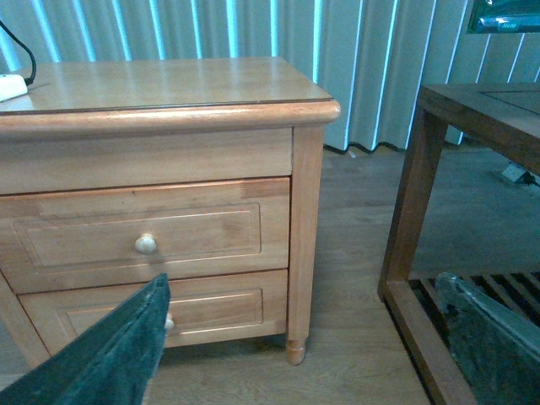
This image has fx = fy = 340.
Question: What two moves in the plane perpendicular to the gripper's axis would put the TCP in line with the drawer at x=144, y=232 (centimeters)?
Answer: 16.8 cm left, 17.0 cm down

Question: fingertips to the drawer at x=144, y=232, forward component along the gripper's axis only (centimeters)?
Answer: Approx. 27.3 cm

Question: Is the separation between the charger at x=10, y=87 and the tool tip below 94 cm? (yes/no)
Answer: Yes

